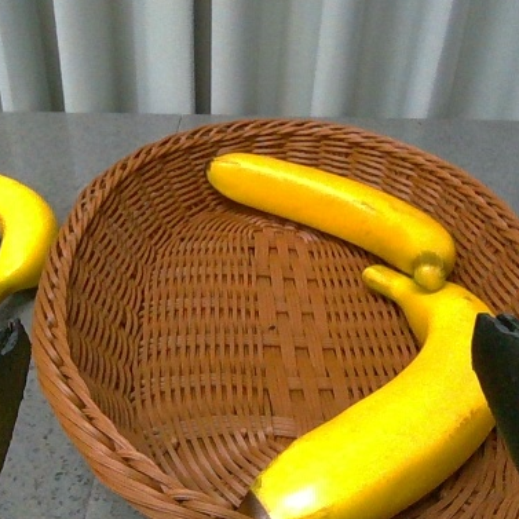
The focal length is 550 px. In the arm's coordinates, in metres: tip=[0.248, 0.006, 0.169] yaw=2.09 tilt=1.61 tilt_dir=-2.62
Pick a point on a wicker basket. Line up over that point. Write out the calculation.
Wicker basket: at (163, 285)
Spot straight below the gripper: below the picture
Error right in the picture ~ -0.029 m
Error up in the picture ~ 0.208 m
Picture right, in the arm's axes = (cos(yaw), sin(yaw)) = (cos(2.09), sin(2.09)) = (-0.496, 0.868)
Picture up, in the arm's axes = (-sin(yaw), cos(yaw)) = (-0.868, -0.496)
Move = error right * picture right + error up * picture up = -0.029 * (-0.496, 0.868) + 0.208 * (-0.868, -0.496) = (-0.166, -0.128) m
New position = tip + move = (0.248, 0.006) + (-0.166, -0.128) = (0.082, -0.122) m
Distance to move = sqrt((-0.166)**2 + (-0.128)**2) = 0.210 m
Lined up before the move (within 0.02 m)? 0.210 >= 0.02, so no
